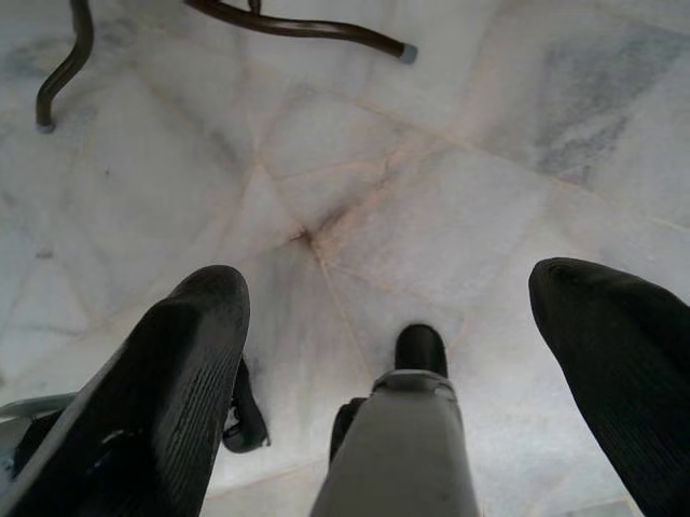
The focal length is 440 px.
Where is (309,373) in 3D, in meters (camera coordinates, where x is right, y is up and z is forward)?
(-0.056, -0.185, 0.653)

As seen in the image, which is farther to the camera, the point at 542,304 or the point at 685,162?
the point at 685,162

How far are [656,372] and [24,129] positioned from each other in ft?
3.455

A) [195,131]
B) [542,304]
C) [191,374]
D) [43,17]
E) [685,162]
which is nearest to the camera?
[191,374]

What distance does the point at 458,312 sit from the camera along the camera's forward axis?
2.041 ft

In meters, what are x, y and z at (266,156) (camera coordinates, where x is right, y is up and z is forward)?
(-0.129, 0.152, 0.696)

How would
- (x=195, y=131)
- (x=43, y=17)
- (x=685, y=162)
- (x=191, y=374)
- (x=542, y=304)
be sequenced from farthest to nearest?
(x=43, y=17) → (x=195, y=131) → (x=685, y=162) → (x=542, y=304) → (x=191, y=374)

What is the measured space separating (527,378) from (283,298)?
14.64 inches

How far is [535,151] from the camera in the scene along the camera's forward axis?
24.59 inches

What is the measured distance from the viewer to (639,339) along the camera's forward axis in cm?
6.6

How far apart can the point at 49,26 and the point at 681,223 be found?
1.154 m

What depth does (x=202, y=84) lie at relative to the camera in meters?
0.747

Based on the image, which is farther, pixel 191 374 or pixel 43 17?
pixel 43 17

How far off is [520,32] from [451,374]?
1.690ft

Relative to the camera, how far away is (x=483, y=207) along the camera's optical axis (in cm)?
62.9

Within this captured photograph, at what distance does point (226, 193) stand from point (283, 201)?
0.321ft

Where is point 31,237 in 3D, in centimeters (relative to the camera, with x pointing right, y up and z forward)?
(-57.1, 2.4, 77.5)

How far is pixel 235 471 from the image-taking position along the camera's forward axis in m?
0.661

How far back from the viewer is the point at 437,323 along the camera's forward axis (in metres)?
0.626

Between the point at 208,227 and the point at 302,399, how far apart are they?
12.19 inches

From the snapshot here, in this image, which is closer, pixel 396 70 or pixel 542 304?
pixel 542 304

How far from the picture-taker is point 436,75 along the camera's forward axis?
0.658m

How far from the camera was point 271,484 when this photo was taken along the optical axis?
2.130ft
